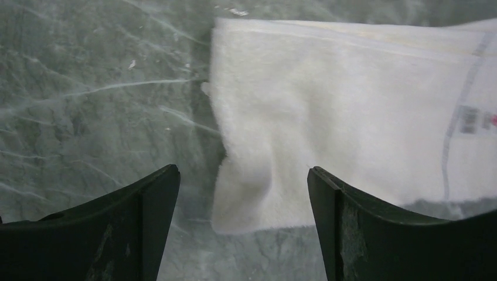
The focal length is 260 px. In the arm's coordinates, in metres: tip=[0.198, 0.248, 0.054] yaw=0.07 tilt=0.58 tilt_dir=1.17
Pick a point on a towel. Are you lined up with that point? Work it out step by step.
Towel: pixel (361, 99)
Where the gripper would land: (232, 150)
Error right in the image ≈ 0.097 m
Error up in the image ≈ 0.031 m
Image right, in the arm's axes = (cos(yaw), sin(yaw)) = (cos(0.07), sin(0.07)) = (0.998, 0.070)
Image up, in the arm's axes = (-sin(yaw), cos(yaw)) = (-0.070, 0.998)
Move = error right × image right + error up × image up = 0.097 × (0.998, 0.070) + 0.031 × (-0.070, 0.998) = (0.095, 0.038) m
Goal = tip + move = (0.198, 0.248) + (0.095, 0.038) = (0.293, 0.286) m
Length of the move = √(0.095² + 0.038²) = 0.102 m
Lined up (within 0.02 m)? 0.102 ≥ 0.02, so no
